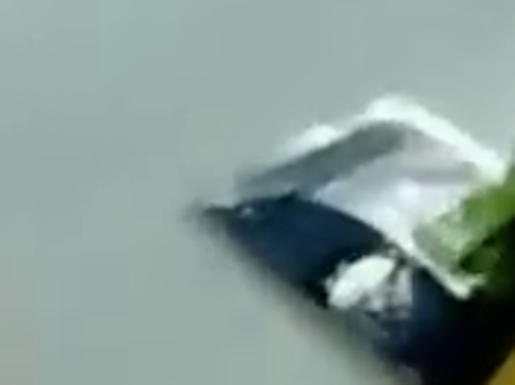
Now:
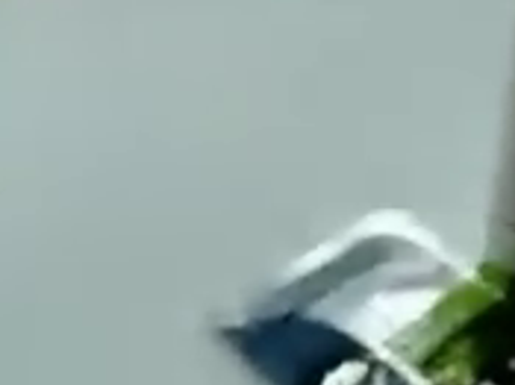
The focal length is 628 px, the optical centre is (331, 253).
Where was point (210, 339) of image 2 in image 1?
[194, 222]
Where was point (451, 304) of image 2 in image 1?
[482, 203]
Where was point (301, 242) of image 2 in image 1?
[298, 123]
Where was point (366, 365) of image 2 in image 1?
[390, 261]
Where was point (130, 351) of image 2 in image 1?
[86, 227]
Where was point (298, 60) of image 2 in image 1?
out of view
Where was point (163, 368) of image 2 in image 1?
[128, 251]
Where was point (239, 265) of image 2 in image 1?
[224, 140]
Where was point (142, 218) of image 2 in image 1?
[105, 83]
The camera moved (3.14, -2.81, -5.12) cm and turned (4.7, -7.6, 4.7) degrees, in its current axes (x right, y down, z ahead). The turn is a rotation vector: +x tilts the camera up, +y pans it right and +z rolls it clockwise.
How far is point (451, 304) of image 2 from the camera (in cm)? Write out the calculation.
In image 1: (482, 203)
Lens distortion: small
Corrected for the turn = (482, 203) rotated by (-4.7, 7.6, -4.7) degrees = (570, 237)
Parallax in x = 570 - 451 = 119 px
Pixels from centre = 570 - 331 = 239 px
Depth = (focal length * move right - pixels from centre * move ahead) / parallax = (628 * 3.14 - 239 * (-5.12)) / 119 = (1971.92 - (-1223.68)) / 119 = 3195.6 / 119 = 26.9 cm
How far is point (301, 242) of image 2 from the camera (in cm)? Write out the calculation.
In image 1: (298, 123)
Lens distortion: small
Corrected for the turn = (298, 123) rotated by (-4.7, 7.6, -4.7) degrees = (373, 176)
Parallax in x = 373 - 301 = 72 px
Pixels from centre = 373 - 331 = 42 px
Depth = (focal length * move right - pixels from centre * move ahead) / parallax = (628 * 3.14 - 42 * (-5.12)) / 72 = (1971.92 - (-215.04)) / 72 = 2186.96 / 72 = 30.4 cm
